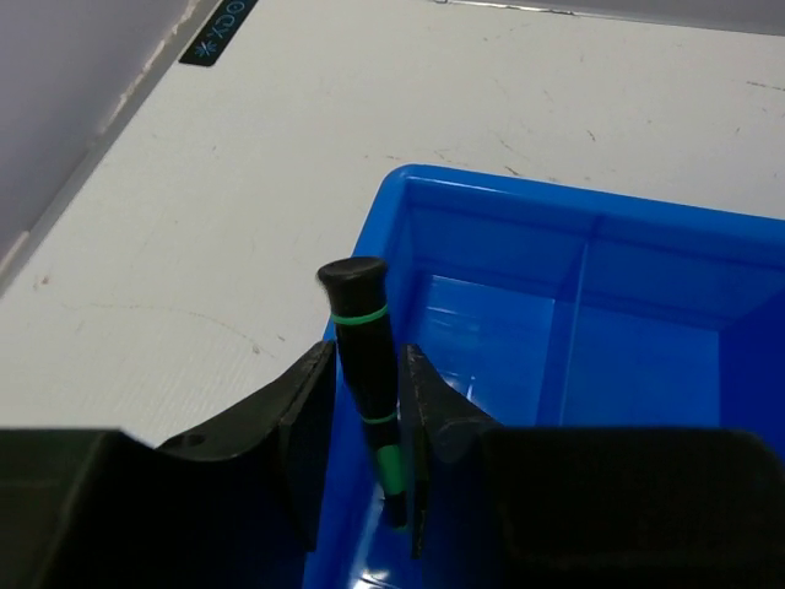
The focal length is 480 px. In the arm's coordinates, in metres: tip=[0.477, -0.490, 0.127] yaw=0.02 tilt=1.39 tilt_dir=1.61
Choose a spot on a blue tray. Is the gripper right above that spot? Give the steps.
Blue tray: pixel (566, 306)
Spot straight below the gripper: (366, 353)
Offset right in the picture ≈ 0.084 m
Offset up in the picture ≈ 0.049 m
Picture right, in the arm's axes = (cos(yaw), sin(yaw)) = (cos(0.02), sin(0.02)) = (1.000, 0.020)
Picture up, in the arm's axes = (-sin(yaw), cos(yaw)) = (-0.020, 1.000)
Move = offset right × picture right + offset up × picture up = 0.084 × (1.000, 0.020) + 0.049 × (-0.020, 1.000) = (0.083, 0.051) m
Goal = tip + move = (0.477, -0.490) + (0.083, 0.051) = (0.560, -0.439) m
Length of the move = √(0.083² + 0.051²) = 0.097 m
Lined up (within 0.02 m)? 0.097 ≥ 0.02, so no
